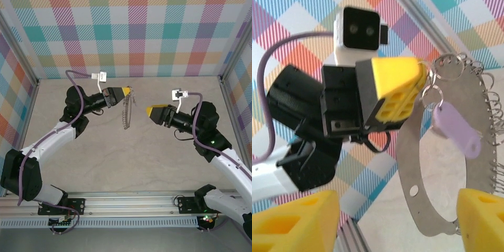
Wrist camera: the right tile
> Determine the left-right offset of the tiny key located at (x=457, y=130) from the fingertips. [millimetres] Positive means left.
-43
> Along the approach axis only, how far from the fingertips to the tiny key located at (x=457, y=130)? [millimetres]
70
